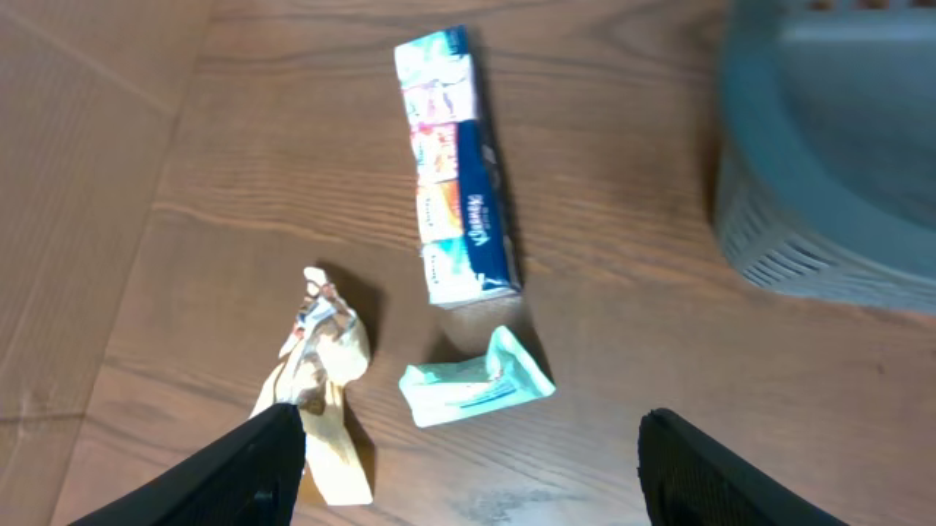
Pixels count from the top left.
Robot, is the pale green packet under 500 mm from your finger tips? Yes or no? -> Yes.
